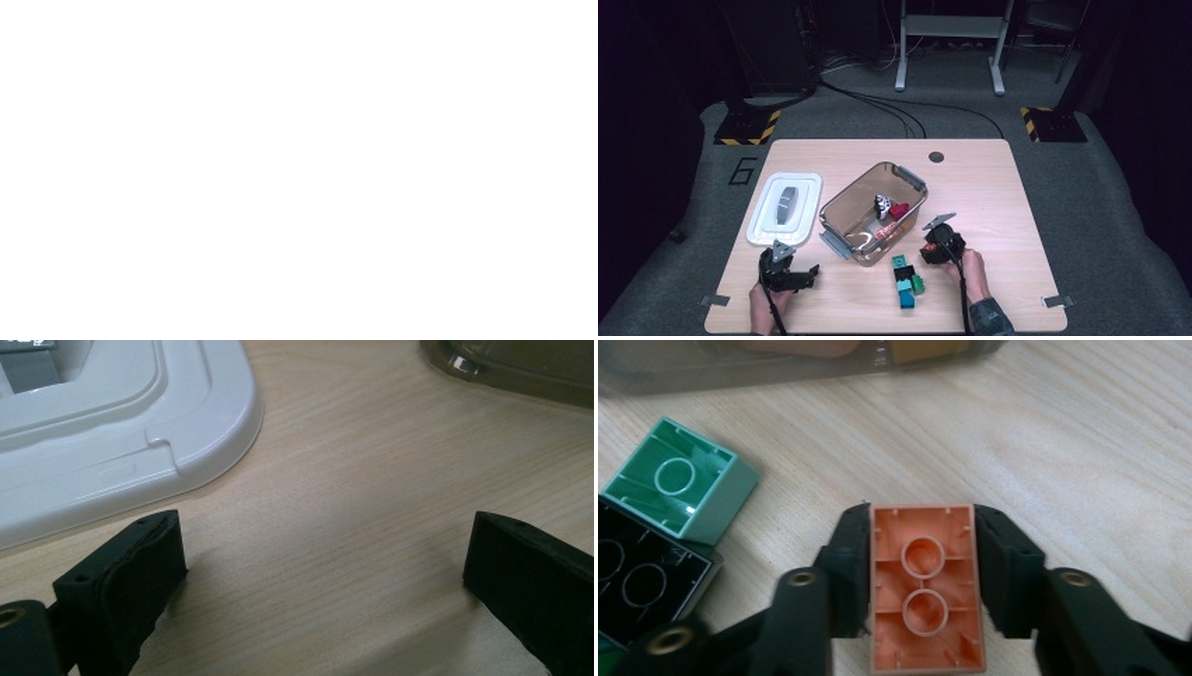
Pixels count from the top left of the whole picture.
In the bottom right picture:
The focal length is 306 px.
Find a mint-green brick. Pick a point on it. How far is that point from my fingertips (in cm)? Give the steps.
Where the fingertips would meet: pixel (918, 525), depth ≈ 11.2 cm
Mint-green brick: pixel (678, 483), depth ≈ 10.5 cm
Ahead = object depth − fingertip depth = 10.5 − 11.2 = -0.7 cm
Right of the fingertips ≈ -8.4 cm
Down from the fingertips ≈ -1.5 cm
Straight-line distance = √(ahead² + right² + down²) = √((-0.7)² + (-8.4)² + (-1.5)²) = 8.6 cm
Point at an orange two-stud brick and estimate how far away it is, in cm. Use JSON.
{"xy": [925, 619], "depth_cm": 8.3}
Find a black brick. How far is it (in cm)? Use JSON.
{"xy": [640, 585], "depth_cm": 9.1}
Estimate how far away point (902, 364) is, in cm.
13.1
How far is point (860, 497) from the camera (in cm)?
12.0
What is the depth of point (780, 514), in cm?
11.8
